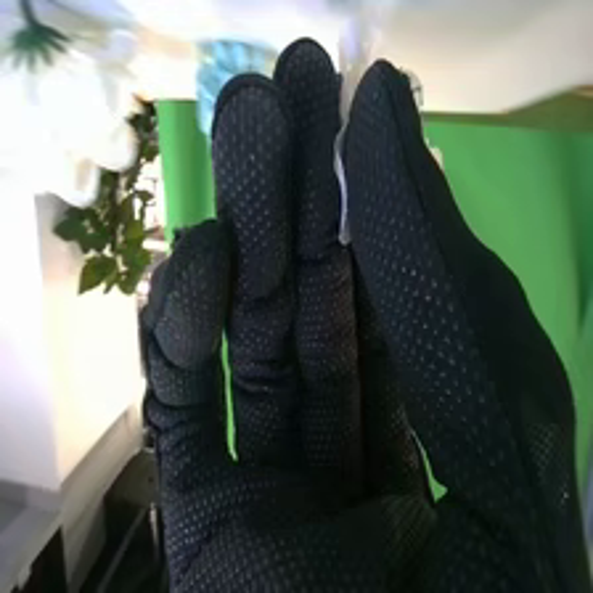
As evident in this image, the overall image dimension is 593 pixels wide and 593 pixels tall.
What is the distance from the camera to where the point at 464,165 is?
40.63 inches

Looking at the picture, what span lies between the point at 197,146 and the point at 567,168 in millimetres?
1287

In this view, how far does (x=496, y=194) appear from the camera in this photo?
1015 mm

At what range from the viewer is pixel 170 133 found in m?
1.148

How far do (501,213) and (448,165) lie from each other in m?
0.198

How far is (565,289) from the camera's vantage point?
1.041m

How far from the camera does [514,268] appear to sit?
1.049m

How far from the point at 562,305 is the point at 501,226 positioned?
28.1 cm

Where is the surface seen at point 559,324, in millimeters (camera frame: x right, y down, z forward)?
(936, 60, 1065)

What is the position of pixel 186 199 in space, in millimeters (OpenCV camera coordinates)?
(-446, -210, 1180)

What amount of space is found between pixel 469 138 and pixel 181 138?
104.9 cm

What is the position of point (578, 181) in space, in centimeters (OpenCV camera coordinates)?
(91.0, -20.8, 96.8)

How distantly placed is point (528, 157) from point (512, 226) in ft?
0.433

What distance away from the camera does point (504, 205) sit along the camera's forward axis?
101.4 cm

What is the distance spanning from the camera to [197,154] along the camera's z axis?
3.829ft

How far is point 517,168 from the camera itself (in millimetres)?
980

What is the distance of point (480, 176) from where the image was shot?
40.16 inches
